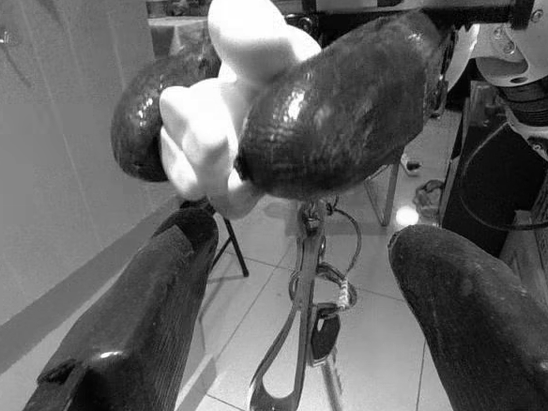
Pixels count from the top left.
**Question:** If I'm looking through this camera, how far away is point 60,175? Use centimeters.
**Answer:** 48.5

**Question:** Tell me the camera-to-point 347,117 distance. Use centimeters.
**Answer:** 6.3

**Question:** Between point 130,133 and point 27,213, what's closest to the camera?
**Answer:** point 130,133

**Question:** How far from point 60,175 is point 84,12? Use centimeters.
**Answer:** 20.9

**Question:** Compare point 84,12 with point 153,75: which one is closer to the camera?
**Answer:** point 153,75

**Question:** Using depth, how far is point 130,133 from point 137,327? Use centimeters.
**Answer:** 3.6

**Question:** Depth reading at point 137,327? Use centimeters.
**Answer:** 6.1

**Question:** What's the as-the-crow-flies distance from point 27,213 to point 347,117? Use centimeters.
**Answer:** 49.6

